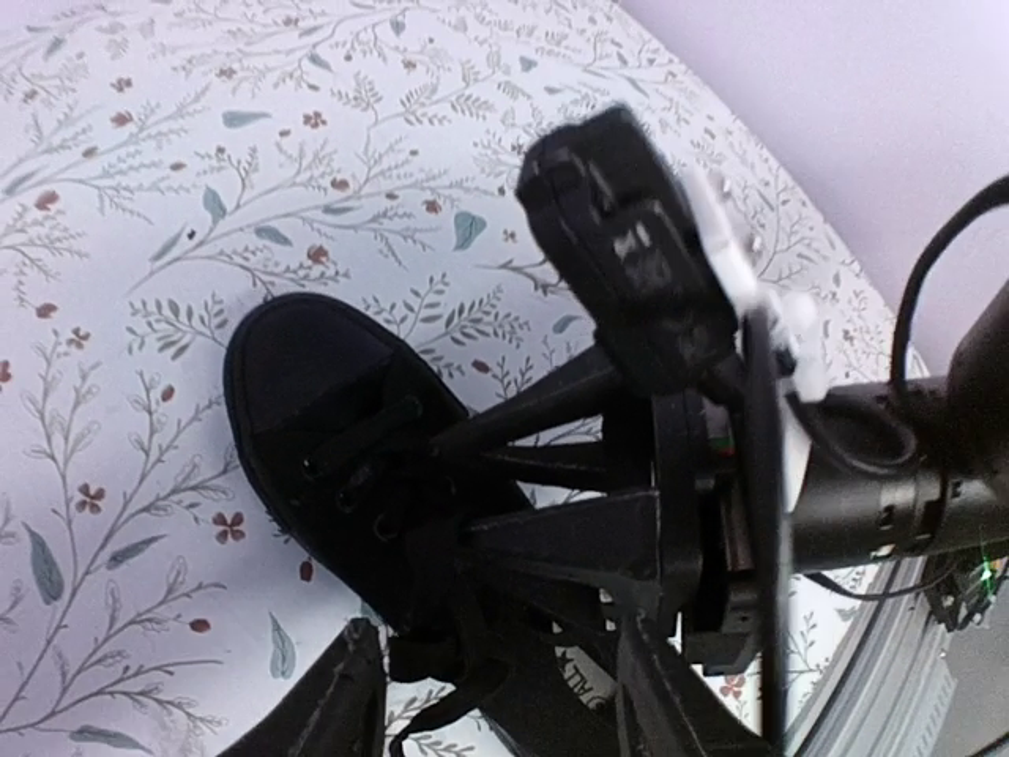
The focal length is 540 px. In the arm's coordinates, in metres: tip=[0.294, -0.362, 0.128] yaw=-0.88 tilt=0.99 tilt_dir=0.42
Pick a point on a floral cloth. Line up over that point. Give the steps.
Floral cloth: pixel (212, 156)
Going straight down, the gripper lands at: (417, 639)
Gap right in the image ≈ -0.130 m
Gap up in the image ≈ 0.236 m
Image right, in the arm's axes = (cos(yaw), sin(yaw)) = (cos(-0.88), sin(-0.88)) = (0.637, -0.771)
Image up, in the arm's axes = (-sin(yaw), cos(yaw)) = (0.771, 0.637)
Move = gap right × image right + gap up × image up = -0.130 × (0.637, -0.771) + 0.236 × (0.771, 0.637) = (0.099, 0.251) m
Target = tip + move = (0.294, -0.362) + (0.099, 0.251) = (0.393, -0.111) m
Length of the move = √(0.099² + 0.251²) = 0.270 m
Lined up already (within 0.02 m)? 0.270 ≥ 0.02, so no
